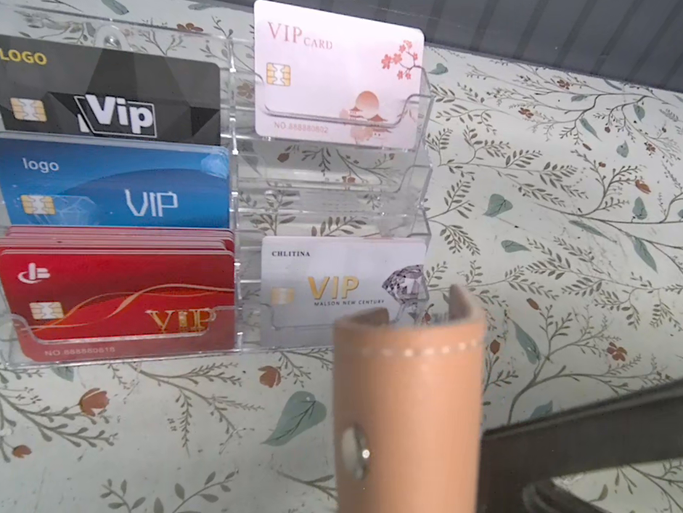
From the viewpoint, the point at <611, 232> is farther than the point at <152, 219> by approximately 14.5 cm.
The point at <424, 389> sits 5.8 cm from the camera.
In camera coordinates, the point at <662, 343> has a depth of 32.0 cm.
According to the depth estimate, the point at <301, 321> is 25.8 cm from the camera.
